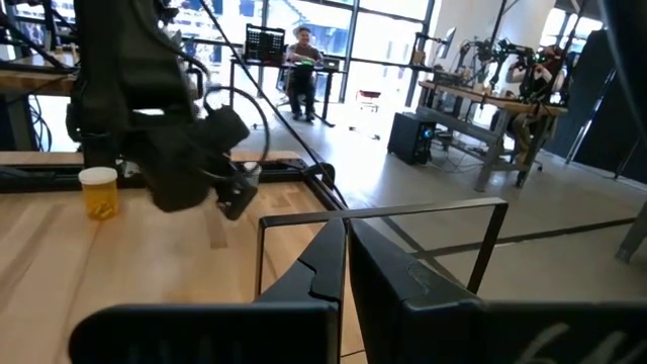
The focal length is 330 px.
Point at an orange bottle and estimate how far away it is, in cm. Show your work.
Location: (99, 190)
Edges: (97, 167), (100, 219)
Apparent size = sqrt((100 - 97)**2 + (219 - 167)**2) = 52 px
Physical size ~ 7.7 cm
Distance = focal length * physical size / apparent size = 330 * 7.7 / 52 = 48.9 cm
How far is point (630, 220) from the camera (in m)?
2.979
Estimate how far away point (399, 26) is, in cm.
455.7
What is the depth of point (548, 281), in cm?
195.8
